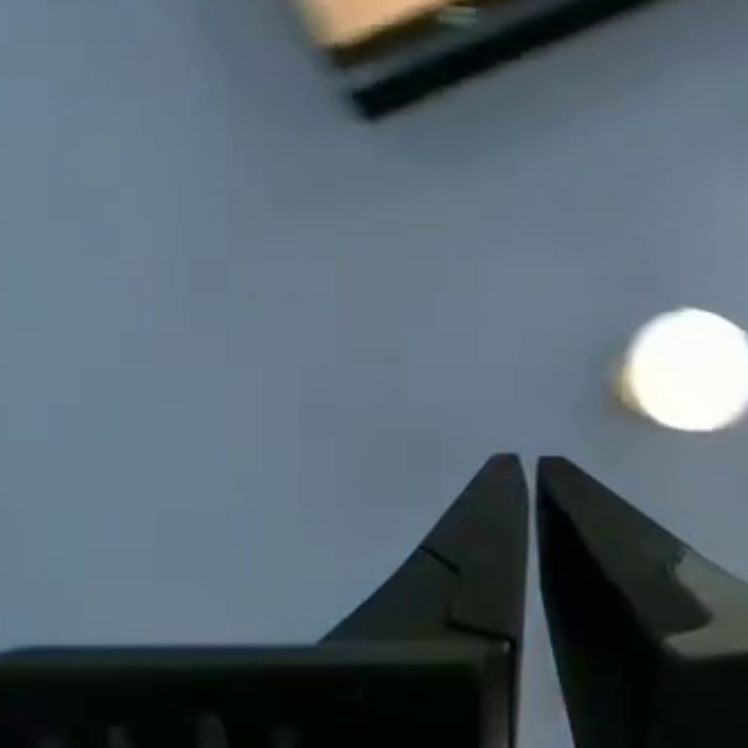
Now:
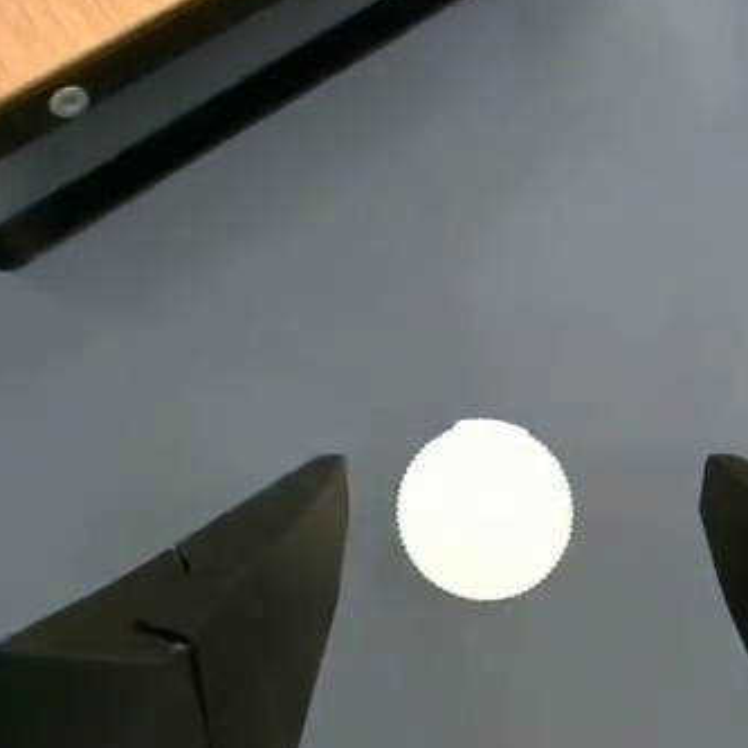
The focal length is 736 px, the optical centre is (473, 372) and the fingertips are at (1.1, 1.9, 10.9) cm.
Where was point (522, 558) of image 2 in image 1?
[709, 407]
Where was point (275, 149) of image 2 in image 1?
[588, 61]
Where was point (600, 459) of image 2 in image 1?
out of view
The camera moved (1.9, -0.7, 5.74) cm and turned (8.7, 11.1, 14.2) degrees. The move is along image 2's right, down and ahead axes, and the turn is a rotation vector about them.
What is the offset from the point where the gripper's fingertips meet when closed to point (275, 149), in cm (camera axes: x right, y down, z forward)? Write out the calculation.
Match in image 1: (588, 61)
Lens distortion: small
Without the rotation = (588, 61) rotated by (-8.7, -11.1, -14.2) degrees = (381, 185)
Parallax in x = 381 - 275 = 106 px
Pixels from centre = 381 - 473 = -92 px
Depth = (focal length × move right - pixels from centre × move ahead) / parallax = (736 × 1.9 - (-92) × 5.74) / 106 = (1398.4 - (-528.08)) / 106 = 1926.48 / 106 = 18.2 cm
Right of the camera = (x - centre x) × depth / focal length = (275 - 473) × 18.2 / 736 = -4.9 cm
Down from the camera = (y - centre y) × depth / focal length = (149 - 372) × 18.2 / 736 = -5.5 cm
From the fingertips = (right, down, depth) - fingertips = (-4.9, -5.5, 18.2) - (1.1, 1.9, 10.9) = (-6.0, -7.4, 7.3) cm
Between the fingers? no
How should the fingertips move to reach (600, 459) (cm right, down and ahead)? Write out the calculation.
Match in image 1: out of view, so can't triangulate
Depth ≈ 16.7 cm
Right of the camera = (x - centre x) × depth / focal length = (600 - 473) × 16.7 / 736 = 2.9 cm
Down from the camera = (y - centre y) × depth / focal length = (459 - 372) × 16.7 / 736 = 2.0 cm
From the fingertips = (right, down, depth) - fingertips = (2.9, 2.0, 16.7) - (1.1, 1.9, 10.9) = (1.8, 0.1, 5.8) cm
Between the fingers? no
